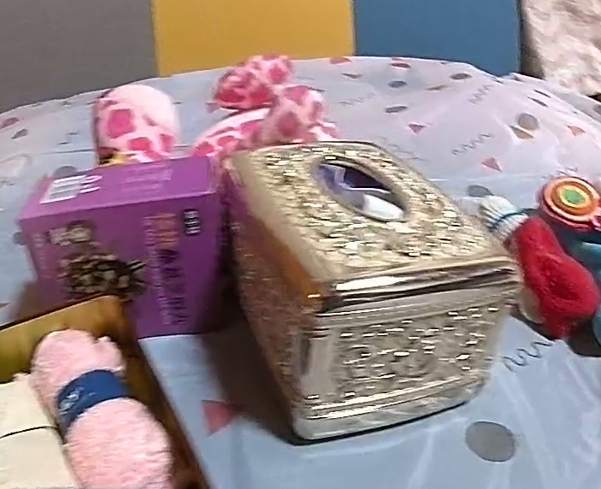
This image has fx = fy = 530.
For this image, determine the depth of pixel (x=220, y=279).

I'd say 32.1 cm.

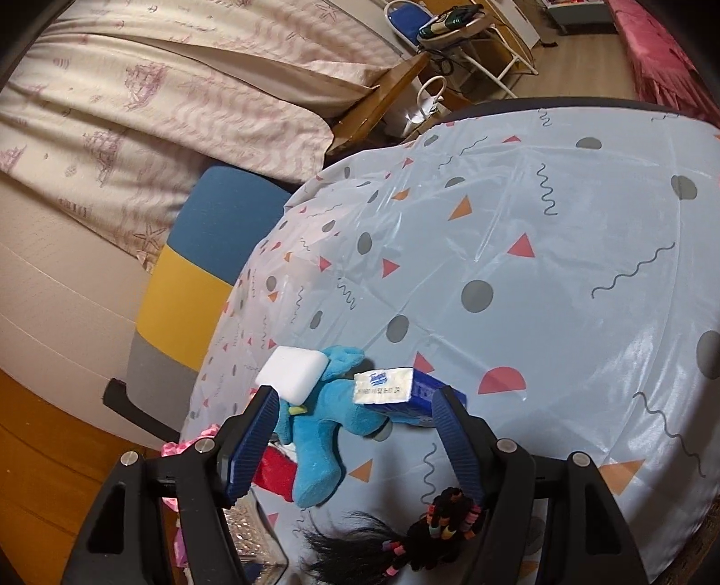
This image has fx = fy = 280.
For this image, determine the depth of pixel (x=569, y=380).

I'd say 13.7 cm.

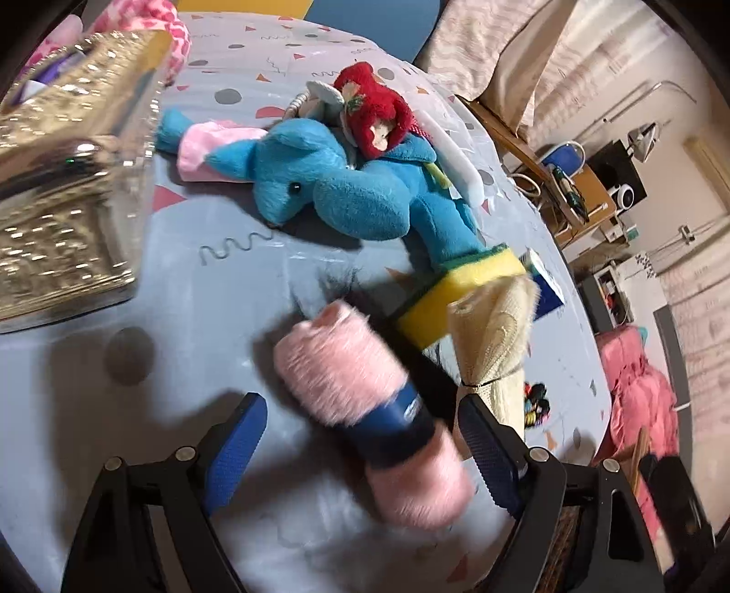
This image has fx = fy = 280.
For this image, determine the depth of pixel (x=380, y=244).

I'd say 22.0 cm.

